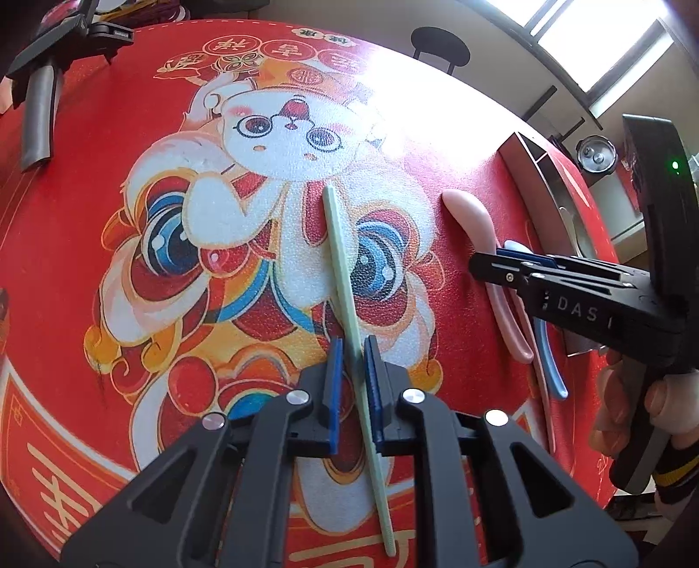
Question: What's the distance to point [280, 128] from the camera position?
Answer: 7 inches

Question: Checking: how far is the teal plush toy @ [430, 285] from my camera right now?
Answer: Teal plush toy not visible

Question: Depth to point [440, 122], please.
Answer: 10 inches

